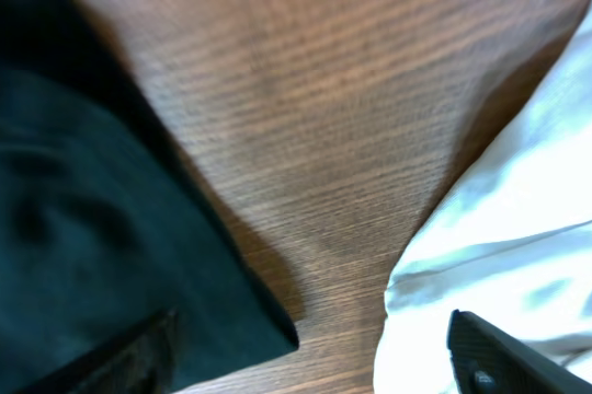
> Operator question: is the white cloth near (536, 252) on the right of the gripper?
yes
> In which lateral direction, left or right, does the black garment near (101, 245) sit relative to the gripper?
left
> Does the TCP fall short of the black garment near (101, 245) after 10 cm along its heading?
no
